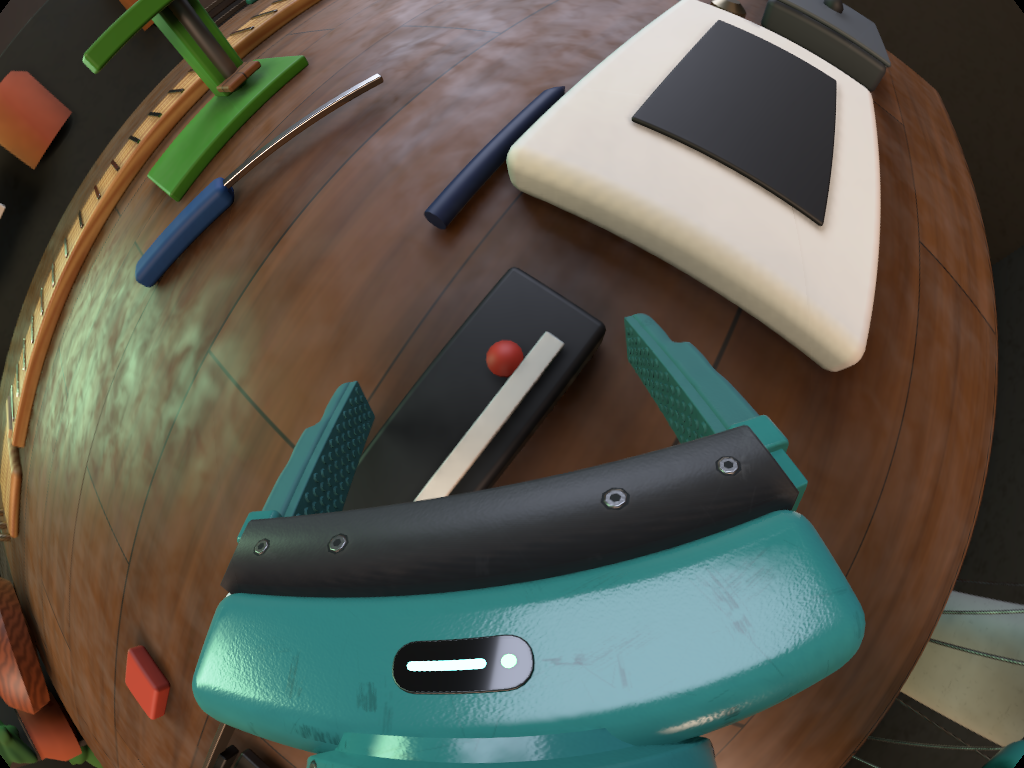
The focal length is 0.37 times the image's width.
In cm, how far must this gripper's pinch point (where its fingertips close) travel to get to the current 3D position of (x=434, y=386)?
2.9

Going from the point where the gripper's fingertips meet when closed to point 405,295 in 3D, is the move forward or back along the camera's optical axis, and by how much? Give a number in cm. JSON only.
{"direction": "forward", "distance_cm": 4.6}

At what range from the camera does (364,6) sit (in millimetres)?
325

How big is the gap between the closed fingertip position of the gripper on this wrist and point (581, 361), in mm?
39

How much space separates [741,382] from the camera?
0.551 feet

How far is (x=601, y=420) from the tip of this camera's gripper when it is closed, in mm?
58

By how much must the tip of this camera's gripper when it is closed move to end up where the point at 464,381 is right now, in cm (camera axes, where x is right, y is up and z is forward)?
(-1.2, -0.5, 1.1)

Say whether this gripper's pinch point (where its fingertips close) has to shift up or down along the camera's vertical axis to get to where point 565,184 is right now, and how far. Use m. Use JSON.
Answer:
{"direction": "up", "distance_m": 0.093}

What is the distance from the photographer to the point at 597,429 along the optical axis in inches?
6.78

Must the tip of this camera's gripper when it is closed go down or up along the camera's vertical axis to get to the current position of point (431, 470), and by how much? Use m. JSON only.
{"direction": "down", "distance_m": 0.043}

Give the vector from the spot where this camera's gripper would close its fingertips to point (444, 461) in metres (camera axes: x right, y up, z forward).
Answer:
(-0.020, -0.038, 0.002)

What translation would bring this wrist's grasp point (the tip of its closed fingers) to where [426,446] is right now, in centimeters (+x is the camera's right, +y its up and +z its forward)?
(-2.8, -3.3, 0.7)

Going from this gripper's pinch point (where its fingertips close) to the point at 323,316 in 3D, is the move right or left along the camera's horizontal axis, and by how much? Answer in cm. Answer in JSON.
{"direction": "left", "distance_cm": 10.2}

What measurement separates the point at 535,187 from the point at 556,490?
6.84 inches

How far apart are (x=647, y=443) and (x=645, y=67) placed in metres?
0.240

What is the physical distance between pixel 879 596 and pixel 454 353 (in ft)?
0.951

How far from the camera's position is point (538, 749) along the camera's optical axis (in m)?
0.026

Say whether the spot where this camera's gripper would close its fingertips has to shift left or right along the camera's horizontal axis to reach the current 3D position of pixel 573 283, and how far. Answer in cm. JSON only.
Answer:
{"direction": "right", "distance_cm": 4.0}

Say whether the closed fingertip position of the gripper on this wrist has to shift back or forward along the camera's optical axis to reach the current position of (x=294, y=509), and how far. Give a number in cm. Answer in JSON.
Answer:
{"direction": "back", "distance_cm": 6.2}

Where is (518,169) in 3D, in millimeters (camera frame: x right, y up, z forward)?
(3, 113, 179)
